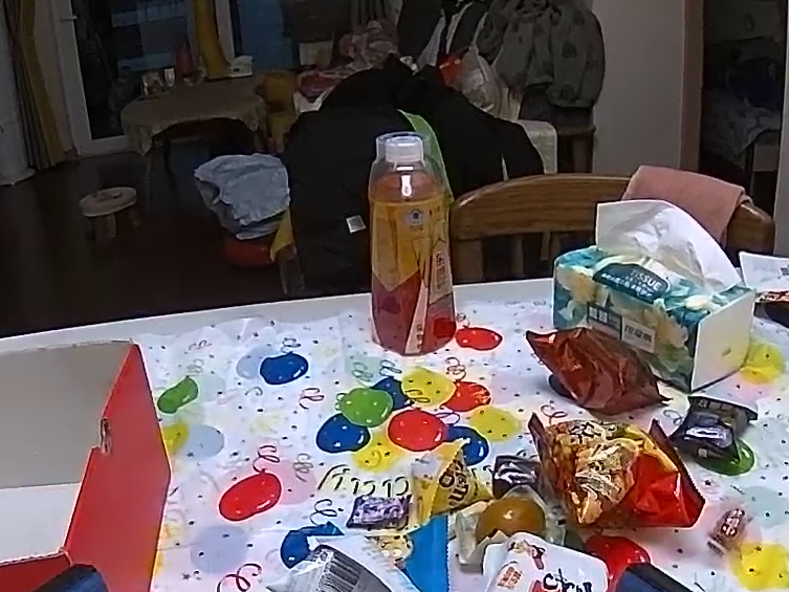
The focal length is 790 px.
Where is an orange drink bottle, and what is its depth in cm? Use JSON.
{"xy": [412, 247], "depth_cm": 62.9}
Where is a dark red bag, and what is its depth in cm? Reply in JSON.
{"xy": [590, 368], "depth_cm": 56.6}
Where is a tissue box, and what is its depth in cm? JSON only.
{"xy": [653, 305], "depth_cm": 58.1}
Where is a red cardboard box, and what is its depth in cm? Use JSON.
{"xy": [121, 483], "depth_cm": 42.6}
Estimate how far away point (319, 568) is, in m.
0.383
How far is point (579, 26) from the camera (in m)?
1.984
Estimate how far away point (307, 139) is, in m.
2.027
